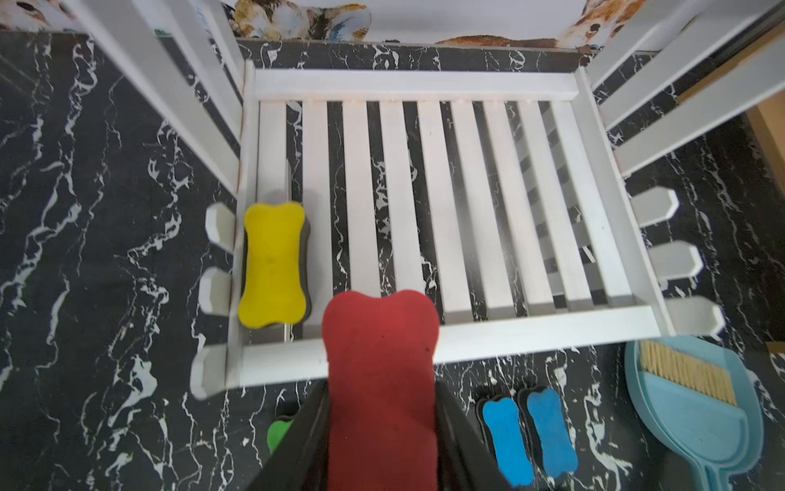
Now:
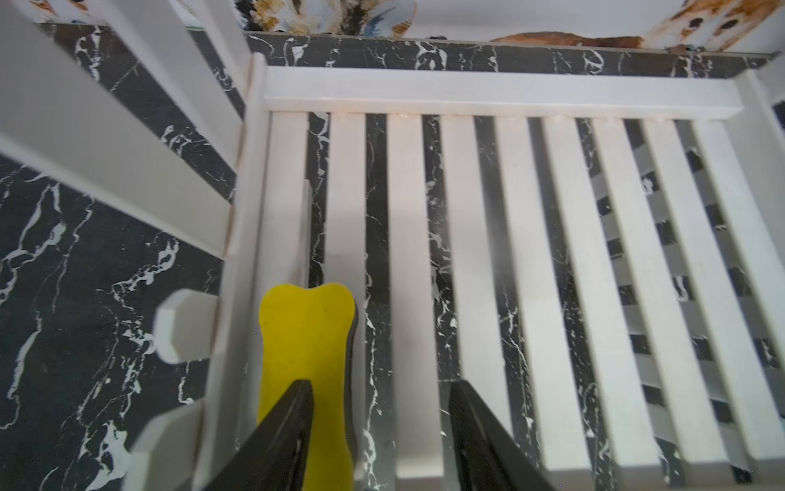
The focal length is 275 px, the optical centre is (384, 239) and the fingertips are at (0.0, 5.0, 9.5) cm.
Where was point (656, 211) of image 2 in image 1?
[522, 164]
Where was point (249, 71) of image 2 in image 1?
[244, 73]
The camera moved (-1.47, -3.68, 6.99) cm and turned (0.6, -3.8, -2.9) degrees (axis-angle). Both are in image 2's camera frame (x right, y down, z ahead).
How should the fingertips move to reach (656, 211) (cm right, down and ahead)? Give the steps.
In image 1: (522, 164)
Lens distortion: small
Corrected for the turn = (522, 164) rotated by (-0.6, 3.8, 2.9) degrees = (549, 172)
Disparity in x = 549 - 656 = -107 px
Pixels from centre = 549 - 384 = 165 px
Depth = (focal length * move right - pixels from centre * move ahead) / disparity = (275 * (-1.47) - 165 * 6.99) / (-107) = (-404.25 - 1153.35) / (-107) = -1557.6 / (-107) = 14.6 cm
Right of the camera = (x - centre x) * depth / focal length = (656 - 384) * 14.6 / 275 = 14.4 cm
Down from the camera = (y - centre y) * depth / focal length = (211 - 239) * 14.6 / 275 = -1.5 cm
Offset = (right, down, depth) - fingertips = (14.4, -1.5, 14.6) - (0.0, 5.0, 9.5) = (14.4, -6.5, 5.1) cm
If I closed now, would that point be between the fingertips? no
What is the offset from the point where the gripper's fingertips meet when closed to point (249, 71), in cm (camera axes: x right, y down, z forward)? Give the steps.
In image 1: (244, 73)
Lens distortion: small
Corrected for the turn = (244, 73) rotated by (-0.6, 3.8, 2.9) degrees = (275, 76)
Disparity in x = 275 - 249 = 26 px
Pixels from centre = 275 - 384 = -109 px
Depth = (focal length * move right - pixels from centre * move ahead) / disparity = (275 * (-1.47) - (-109) * 6.99) / 26 = (-404.25 - (-761.91)) / 26 = 357.66 / 26 = 13.8 cm
Right of the camera: about -6.8 cm
Down from the camera: about -7.9 cm
Offset = (right, down, depth) - fingertips = (-6.8, -7.9, 13.8) - (0.0, 5.0, 9.5) = (-6.8, -12.9, 4.3) cm
If I closed now, would that point be between the fingertips? no
